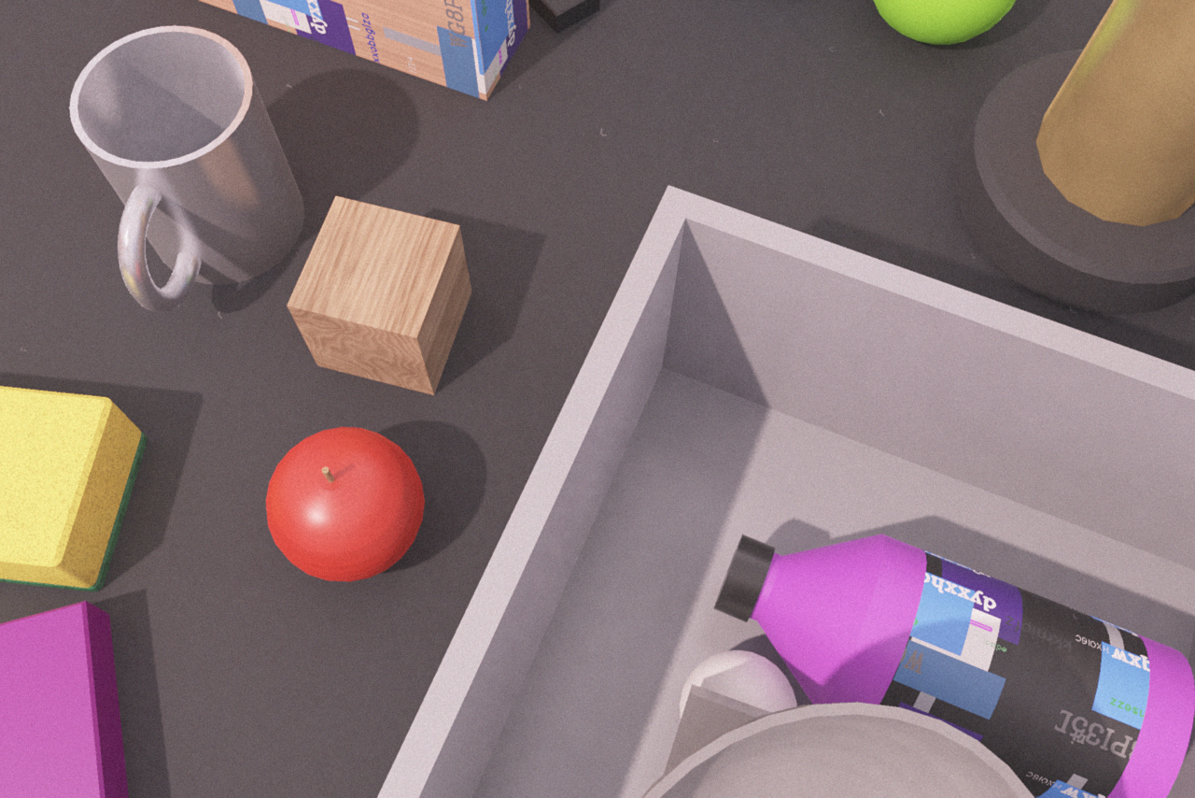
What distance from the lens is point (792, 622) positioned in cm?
37.7

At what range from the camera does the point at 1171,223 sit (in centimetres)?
47.0

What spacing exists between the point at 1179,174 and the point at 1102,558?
16.0cm

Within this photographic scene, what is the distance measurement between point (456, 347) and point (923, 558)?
0.221 meters

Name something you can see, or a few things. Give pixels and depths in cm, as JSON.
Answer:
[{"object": "cube", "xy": [383, 294], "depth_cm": 42.7}]

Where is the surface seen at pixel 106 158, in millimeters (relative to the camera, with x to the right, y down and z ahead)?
(-190, -93, 412)

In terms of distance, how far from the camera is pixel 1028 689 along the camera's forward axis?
0.351 m

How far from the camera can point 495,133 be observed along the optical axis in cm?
52.8

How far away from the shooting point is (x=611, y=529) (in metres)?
0.442

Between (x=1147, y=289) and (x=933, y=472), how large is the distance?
12.6 cm

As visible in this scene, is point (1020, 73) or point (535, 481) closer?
point (535, 481)

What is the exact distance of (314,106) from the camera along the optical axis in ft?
1.749

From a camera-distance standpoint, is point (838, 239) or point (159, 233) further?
point (838, 239)

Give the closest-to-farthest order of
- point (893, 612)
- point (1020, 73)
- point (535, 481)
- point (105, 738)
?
point (535, 481), point (893, 612), point (105, 738), point (1020, 73)

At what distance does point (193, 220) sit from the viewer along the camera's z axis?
0.443m

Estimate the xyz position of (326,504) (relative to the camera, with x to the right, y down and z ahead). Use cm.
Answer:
(-9.9, 3.8, 39.1)

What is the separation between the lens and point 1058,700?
35.0 centimetres

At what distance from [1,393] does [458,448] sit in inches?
7.15
